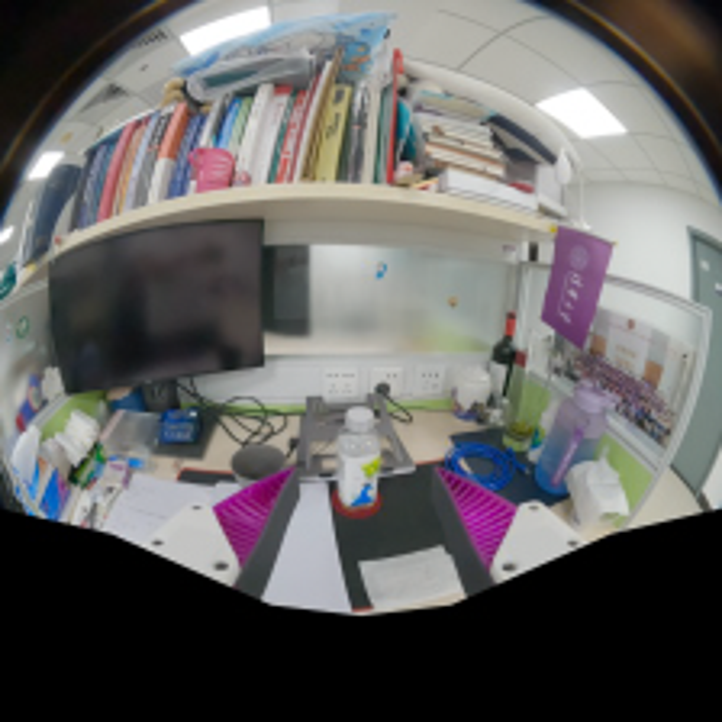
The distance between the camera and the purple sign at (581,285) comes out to 0.36 m.
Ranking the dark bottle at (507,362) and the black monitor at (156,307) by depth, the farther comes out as the dark bottle.
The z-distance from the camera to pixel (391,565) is 0.32 m.
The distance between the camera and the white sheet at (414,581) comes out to 0.29 m.
